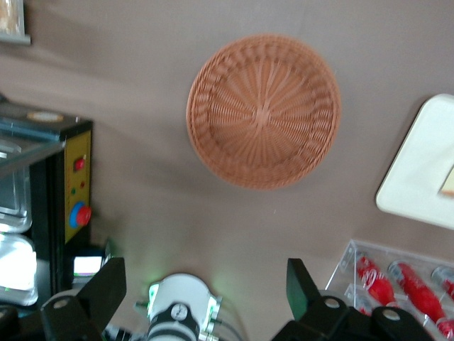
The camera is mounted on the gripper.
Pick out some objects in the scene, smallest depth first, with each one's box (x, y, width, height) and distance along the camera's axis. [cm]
black and yellow machine: [0, 95, 93, 215], 52.6 cm
round wicker basket: [187, 34, 153, 156], 56.7 cm
red bottle: [356, 255, 41, 51], 58.5 cm
red bottle: [388, 261, 66, 79], 59.6 cm
clear plastic container: [0, 233, 38, 73], 59.8 cm
white cutting board: [376, 94, 78, 135], 61.6 cm
clear acrylic bin: [326, 240, 128, 101], 70.9 cm

